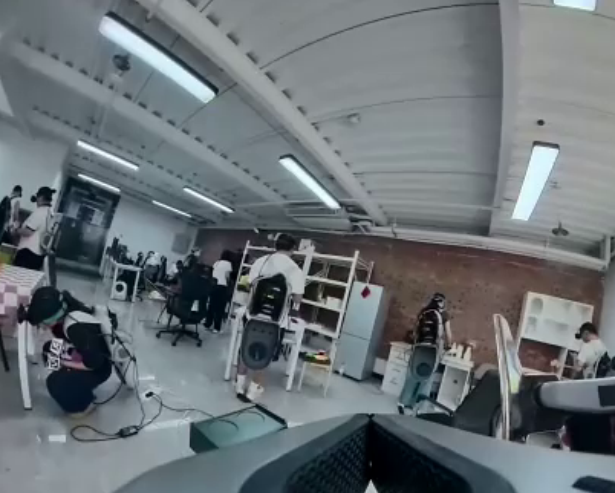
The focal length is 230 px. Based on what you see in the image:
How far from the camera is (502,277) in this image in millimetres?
2668

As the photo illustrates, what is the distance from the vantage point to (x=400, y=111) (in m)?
1.920

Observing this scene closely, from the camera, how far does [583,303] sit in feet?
5.393

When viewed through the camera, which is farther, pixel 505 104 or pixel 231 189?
pixel 231 189

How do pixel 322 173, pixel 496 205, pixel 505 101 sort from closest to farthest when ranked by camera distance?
pixel 505 101 < pixel 496 205 < pixel 322 173

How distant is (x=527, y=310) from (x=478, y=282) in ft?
2.865

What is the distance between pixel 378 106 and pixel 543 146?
4.644 feet

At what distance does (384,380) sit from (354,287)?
1.524 meters

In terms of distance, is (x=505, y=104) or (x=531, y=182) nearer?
(x=505, y=104)

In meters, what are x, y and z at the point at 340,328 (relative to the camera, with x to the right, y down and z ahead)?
(0.480, 1.272, 3.426)

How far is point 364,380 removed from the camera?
10.060ft

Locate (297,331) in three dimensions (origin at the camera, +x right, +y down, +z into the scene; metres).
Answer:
(-0.137, 0.924, 2.466)

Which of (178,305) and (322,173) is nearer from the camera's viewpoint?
(178,305)

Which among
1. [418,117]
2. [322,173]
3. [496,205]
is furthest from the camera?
[322,173]

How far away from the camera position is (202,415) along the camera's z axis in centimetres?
150.0

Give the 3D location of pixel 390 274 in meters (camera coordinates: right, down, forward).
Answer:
(1.448, 0.470, 3.848)

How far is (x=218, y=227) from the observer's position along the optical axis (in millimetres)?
6059

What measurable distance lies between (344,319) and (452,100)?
10.111 ft

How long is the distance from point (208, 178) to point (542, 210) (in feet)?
19.007

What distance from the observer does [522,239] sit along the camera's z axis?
8.928ft

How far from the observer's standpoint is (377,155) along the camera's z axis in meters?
2.671

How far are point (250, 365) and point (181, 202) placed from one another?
498.7 centimetres

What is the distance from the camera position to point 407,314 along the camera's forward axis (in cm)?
341.9
